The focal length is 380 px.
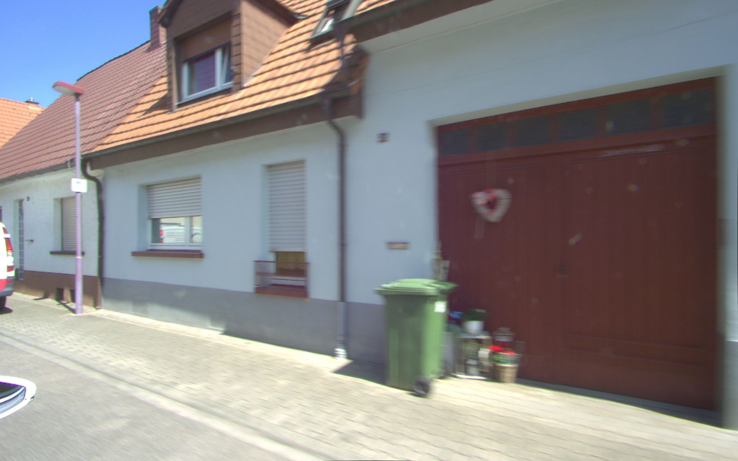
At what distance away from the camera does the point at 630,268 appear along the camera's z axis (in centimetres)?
358

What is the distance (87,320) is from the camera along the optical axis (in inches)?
278

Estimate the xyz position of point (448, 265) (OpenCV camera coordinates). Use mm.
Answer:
(949, 320, 4510)

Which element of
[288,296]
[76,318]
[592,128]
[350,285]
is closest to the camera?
[592,128]

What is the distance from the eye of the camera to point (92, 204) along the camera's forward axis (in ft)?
28.4

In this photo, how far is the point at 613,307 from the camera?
143 inches

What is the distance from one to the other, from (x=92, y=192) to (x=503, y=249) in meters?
9.06

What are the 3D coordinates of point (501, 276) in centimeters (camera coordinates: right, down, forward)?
(146, 41, 418)

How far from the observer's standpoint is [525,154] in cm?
404

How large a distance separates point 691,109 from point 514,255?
1978 millimetres

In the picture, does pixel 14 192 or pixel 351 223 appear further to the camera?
pixel 14 192

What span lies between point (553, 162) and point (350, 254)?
8.42 ft

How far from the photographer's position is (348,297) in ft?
16.1

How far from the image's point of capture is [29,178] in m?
10.1

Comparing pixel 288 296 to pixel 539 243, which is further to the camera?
pixel 288 296

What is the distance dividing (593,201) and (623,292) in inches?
34.4

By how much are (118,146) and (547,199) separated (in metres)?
7.82

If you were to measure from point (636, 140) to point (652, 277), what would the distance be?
124 cm

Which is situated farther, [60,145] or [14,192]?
[14,192]

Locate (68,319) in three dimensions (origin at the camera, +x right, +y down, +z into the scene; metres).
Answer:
(-5.77, 1.50, 7.24)

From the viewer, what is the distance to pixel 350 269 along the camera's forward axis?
4.91 meters

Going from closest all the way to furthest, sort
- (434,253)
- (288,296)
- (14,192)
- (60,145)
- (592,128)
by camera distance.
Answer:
(592,128) < (434,253) < (288,296) < (60,145) < (14,192)

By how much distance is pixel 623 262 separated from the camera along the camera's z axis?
11.9ft
